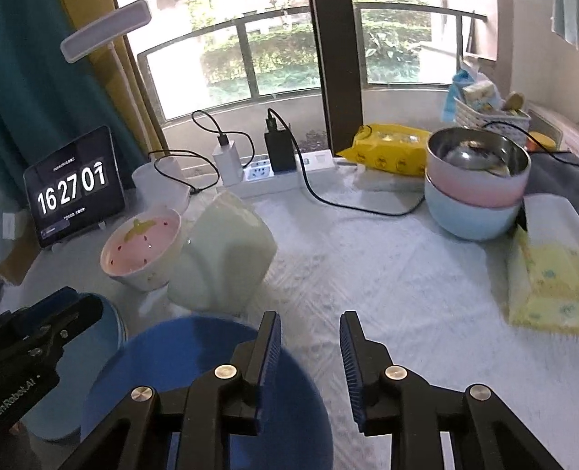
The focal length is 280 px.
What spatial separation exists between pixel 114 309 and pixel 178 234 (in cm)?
11.4

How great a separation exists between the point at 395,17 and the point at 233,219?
200.9 cm

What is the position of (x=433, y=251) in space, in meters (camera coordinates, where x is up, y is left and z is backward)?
(-0.018, -0.158, -0.282)

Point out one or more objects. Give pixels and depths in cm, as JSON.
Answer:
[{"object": "table", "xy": [428, 312], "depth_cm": 23.0}]

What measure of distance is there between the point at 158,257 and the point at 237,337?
0.516 ft

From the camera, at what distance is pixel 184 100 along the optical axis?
1.834m

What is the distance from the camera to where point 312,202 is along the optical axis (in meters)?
0.394

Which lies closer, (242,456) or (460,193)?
(242,456)

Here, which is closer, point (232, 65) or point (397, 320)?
point (397, 320)

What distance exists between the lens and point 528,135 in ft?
0.827

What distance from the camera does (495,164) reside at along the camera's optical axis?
0.791 ft

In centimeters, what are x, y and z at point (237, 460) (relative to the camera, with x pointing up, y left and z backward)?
(-16.1, 4.1, -15.3)

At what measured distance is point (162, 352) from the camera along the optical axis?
7.04 inches

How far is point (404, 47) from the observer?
5.065 ft

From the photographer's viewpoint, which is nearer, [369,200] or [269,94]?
[369,200]

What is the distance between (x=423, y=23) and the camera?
54.66 inches

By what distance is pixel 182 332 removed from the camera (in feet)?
0.590

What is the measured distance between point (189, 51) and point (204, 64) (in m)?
0.155
